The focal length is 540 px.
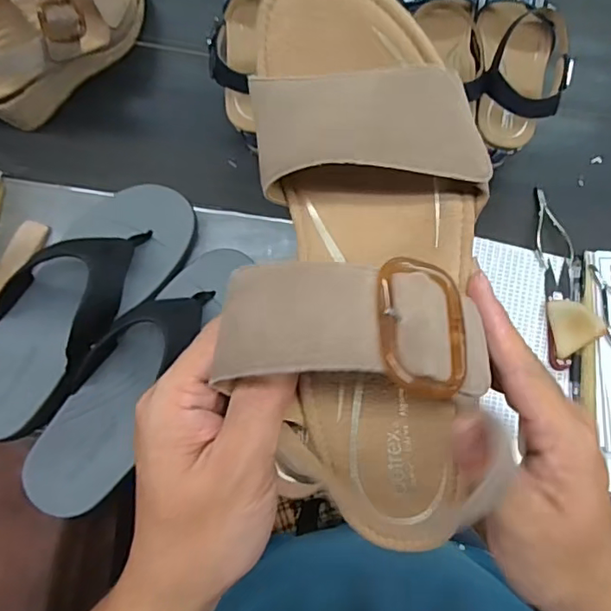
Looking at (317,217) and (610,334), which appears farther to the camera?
(610,334)

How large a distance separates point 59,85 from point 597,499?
61.1cm

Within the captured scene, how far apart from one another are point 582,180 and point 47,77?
1.879 feet

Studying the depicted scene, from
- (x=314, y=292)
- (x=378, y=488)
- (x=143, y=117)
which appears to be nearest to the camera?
(x=314, y=292)

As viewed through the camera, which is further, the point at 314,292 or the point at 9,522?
the point at 9,522

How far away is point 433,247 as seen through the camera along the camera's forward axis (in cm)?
23.3

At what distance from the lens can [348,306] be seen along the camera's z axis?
186mm

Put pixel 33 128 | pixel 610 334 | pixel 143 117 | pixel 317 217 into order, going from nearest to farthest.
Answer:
pixel 317 217 < pixel 610 334 < pixel 33 128 < pixel 143 117

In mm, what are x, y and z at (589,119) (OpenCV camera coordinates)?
(347, -225, 624)

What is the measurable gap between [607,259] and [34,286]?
0.575 m

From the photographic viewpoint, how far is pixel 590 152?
23.85 inches

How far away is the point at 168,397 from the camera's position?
0.703ft

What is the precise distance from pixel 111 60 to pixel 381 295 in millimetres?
556

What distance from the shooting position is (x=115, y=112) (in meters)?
0.663

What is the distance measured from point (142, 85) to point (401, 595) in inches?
24.11

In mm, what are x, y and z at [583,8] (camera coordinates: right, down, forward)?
(351, -372, 651)

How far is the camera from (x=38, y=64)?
55.2 cm

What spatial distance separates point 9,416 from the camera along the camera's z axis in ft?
1.697

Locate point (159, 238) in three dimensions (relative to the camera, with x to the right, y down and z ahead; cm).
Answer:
(-13.9, -6.5, 56.2)

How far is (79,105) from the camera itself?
64.6 cm

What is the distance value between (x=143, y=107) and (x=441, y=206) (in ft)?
1.762

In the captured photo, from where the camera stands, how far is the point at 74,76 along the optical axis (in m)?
0.606

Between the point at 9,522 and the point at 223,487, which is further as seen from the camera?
the point at 9,522
